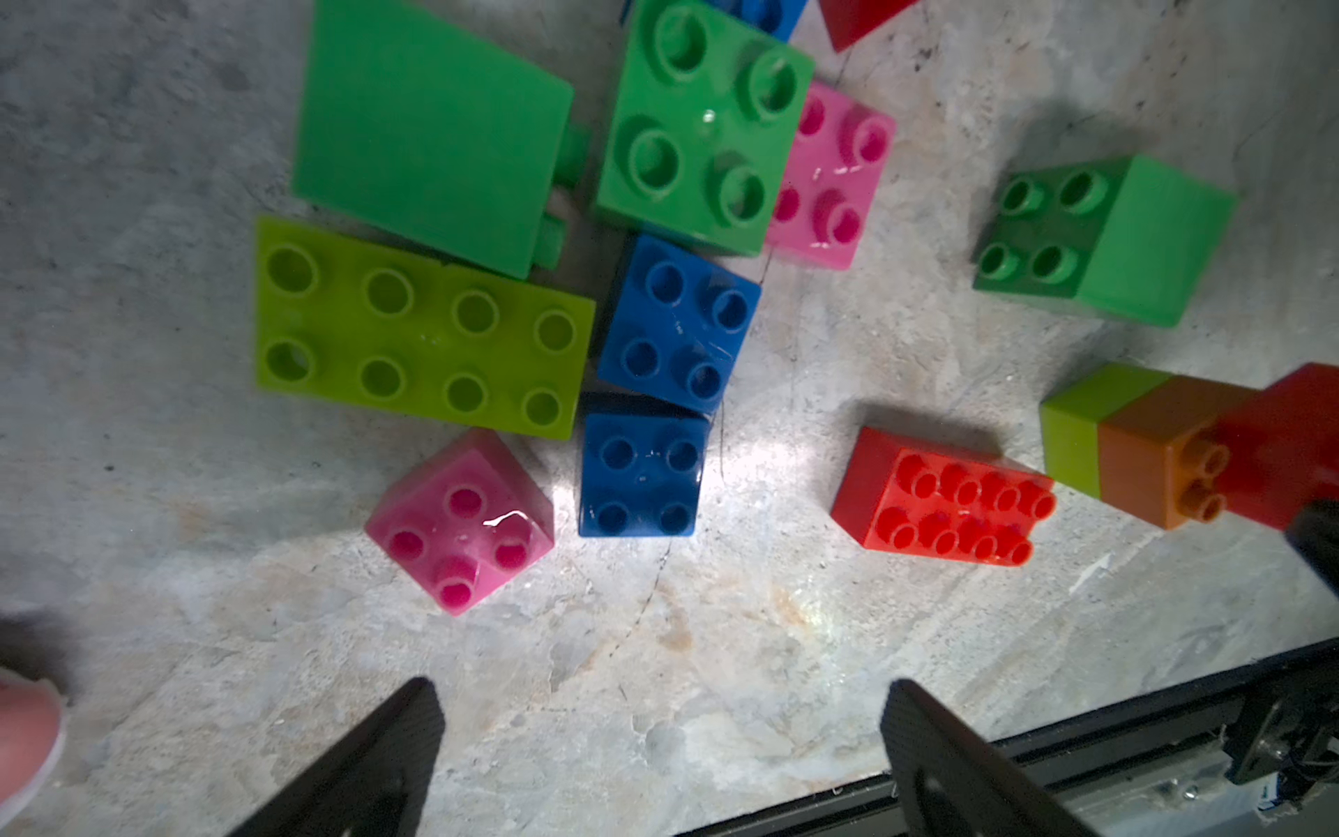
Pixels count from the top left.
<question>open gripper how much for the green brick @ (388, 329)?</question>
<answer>around 3.0 centimetres</answer>
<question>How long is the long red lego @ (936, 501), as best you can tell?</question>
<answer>around 6.9 centimetres</answer>
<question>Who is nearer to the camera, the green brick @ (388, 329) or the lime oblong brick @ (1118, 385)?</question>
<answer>the green brick</answer>
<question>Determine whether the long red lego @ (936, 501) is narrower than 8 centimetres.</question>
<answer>yes</answer>
